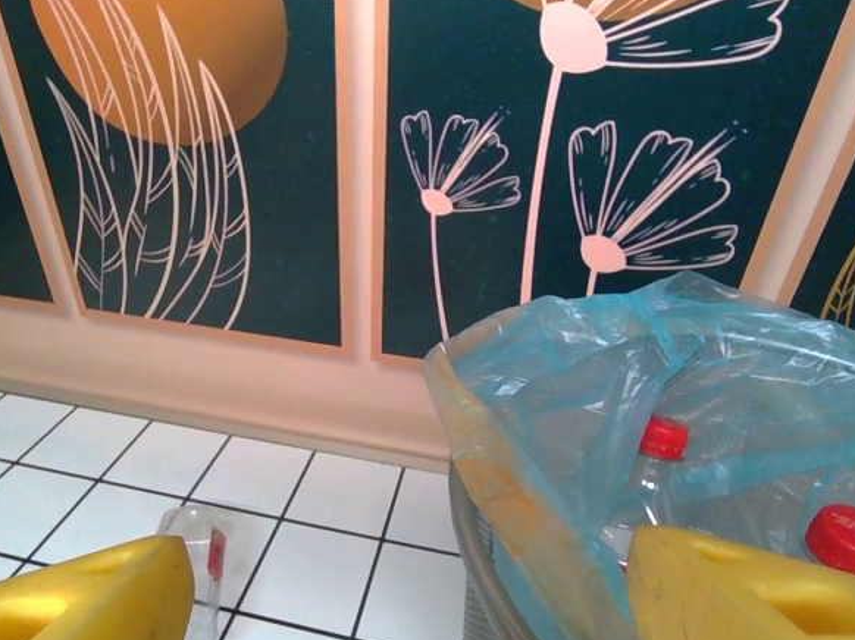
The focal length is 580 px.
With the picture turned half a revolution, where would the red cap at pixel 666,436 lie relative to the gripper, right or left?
Left.
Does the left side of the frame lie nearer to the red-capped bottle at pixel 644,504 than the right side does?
No.
